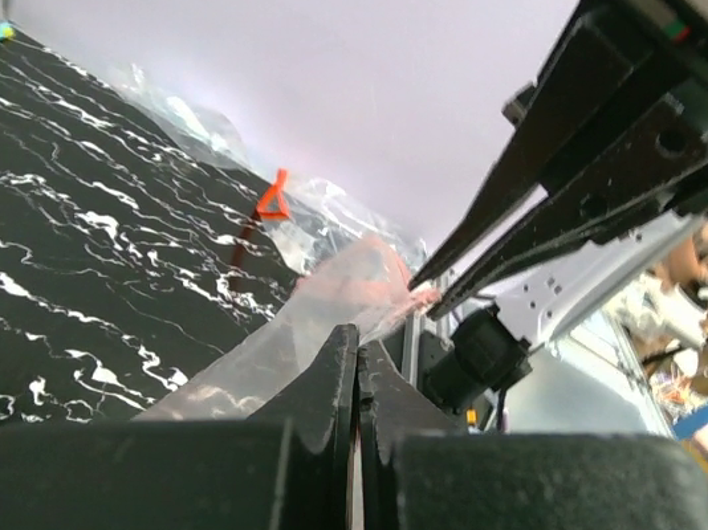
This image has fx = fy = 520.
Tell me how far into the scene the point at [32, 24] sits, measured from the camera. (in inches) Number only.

30.3

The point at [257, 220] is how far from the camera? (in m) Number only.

0.696

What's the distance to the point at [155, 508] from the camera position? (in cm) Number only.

3.0

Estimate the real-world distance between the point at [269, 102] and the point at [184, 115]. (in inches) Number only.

4.9

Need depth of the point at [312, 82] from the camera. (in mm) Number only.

754

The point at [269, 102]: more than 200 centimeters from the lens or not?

No.

